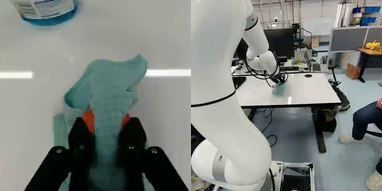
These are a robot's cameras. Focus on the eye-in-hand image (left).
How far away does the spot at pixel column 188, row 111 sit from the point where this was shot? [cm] 23.5 centimeters
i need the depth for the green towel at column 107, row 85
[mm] 137 millimeters
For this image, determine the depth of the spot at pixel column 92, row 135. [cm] 12.0 centimeters
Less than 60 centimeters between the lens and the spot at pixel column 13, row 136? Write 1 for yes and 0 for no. 1
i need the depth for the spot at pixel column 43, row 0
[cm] 23.5 centimeters
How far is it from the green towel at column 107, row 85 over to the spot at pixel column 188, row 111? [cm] 17.7 centimeters
